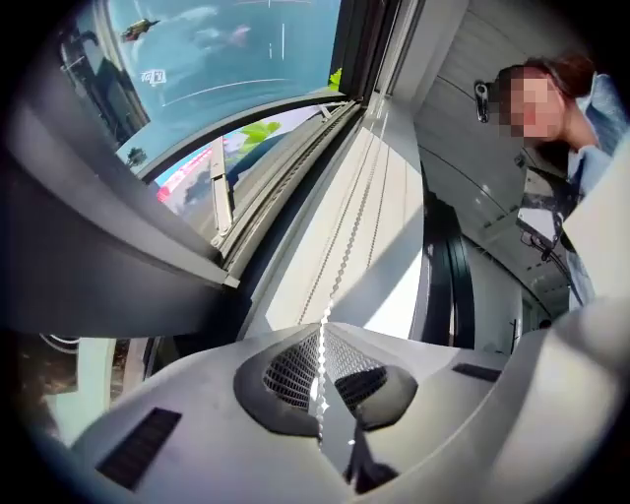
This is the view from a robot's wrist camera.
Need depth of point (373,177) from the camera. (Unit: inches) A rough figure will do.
13 inches from the camera.
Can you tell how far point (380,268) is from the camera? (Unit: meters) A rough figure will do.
The depth is 0.25 meters.
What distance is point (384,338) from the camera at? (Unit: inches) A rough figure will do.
I'd say 3 inches.
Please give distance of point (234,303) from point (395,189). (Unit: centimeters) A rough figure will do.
About 41 centimeters apart.
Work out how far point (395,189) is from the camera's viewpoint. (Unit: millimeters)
The depth is 332 millimeters.
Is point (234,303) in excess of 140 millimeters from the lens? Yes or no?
Yes.
